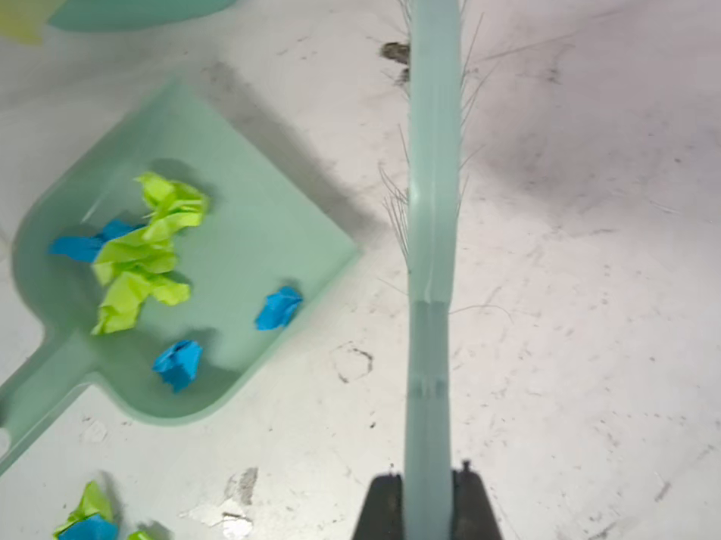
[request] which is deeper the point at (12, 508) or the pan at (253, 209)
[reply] I think the point at (12, 508).
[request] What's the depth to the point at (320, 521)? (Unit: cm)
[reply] That's 29.2 centimeters.
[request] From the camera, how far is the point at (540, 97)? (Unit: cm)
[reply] Depth: 27.3 centimeters.
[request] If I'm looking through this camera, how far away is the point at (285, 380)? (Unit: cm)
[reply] Approximately 30.5 centimeters.
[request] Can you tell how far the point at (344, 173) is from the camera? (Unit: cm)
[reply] Depth: 30.5 centimeters.
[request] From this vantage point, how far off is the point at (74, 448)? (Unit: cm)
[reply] Its depth is about 34.3 centimeters.
